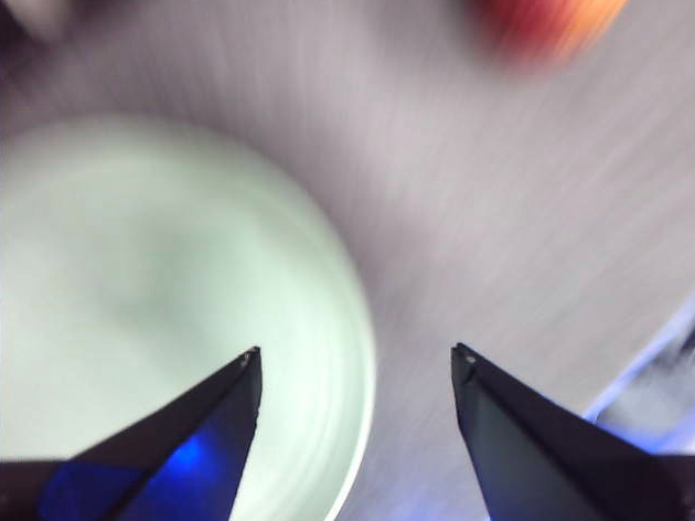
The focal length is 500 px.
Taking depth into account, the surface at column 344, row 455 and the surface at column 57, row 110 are 20.6 cm apart.
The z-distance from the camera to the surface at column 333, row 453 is 21.7 cm.
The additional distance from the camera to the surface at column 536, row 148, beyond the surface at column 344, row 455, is 3.4 cm.
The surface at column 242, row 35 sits 24.6 cm from the camera.
